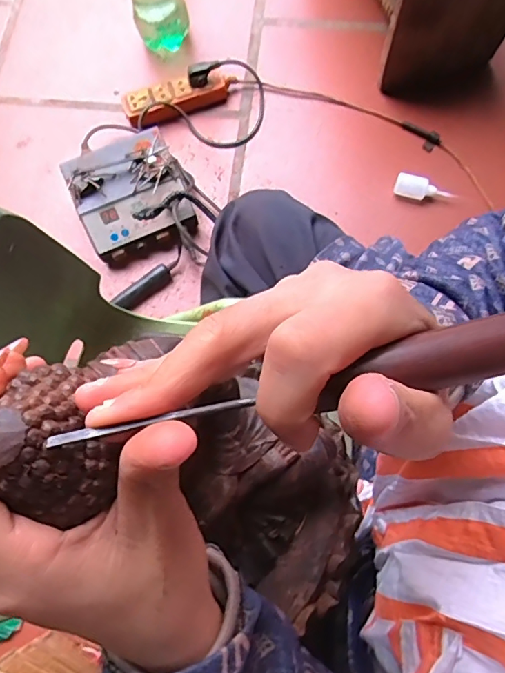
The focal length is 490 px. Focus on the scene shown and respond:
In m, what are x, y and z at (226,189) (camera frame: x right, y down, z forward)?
(-0.046, -0.259, 0.870)

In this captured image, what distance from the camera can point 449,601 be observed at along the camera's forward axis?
0.769 ft

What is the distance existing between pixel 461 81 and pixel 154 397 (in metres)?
0.933

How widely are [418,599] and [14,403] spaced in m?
0.220

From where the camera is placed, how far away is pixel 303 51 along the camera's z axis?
94.8cm

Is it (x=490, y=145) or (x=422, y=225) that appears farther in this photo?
(x=490, y=145)

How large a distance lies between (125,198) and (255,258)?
323 mm

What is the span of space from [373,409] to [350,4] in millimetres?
1066

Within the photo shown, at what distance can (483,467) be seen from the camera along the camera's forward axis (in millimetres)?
251

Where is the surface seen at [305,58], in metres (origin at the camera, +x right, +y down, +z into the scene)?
(0.103, -0.534, 0.947)

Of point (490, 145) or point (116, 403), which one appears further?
point (490, 145)

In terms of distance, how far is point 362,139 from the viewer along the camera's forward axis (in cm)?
86.2

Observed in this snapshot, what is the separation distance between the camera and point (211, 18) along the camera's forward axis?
3.086 ft

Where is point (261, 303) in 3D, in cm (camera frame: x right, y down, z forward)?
(0.3, -1.1, 16.1)

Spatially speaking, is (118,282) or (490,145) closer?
(118,282)

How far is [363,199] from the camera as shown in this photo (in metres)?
0.837

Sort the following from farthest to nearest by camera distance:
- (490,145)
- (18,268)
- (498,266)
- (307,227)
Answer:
(490,145) → (307,227) → (18,268) → (498,266)

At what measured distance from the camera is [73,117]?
0.907m

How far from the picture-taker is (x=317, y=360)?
13.2cm

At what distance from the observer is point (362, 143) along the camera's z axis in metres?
0.860

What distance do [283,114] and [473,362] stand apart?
857mm

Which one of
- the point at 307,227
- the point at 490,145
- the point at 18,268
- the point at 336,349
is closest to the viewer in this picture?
the point at 336,349

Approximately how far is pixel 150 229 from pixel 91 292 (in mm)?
360
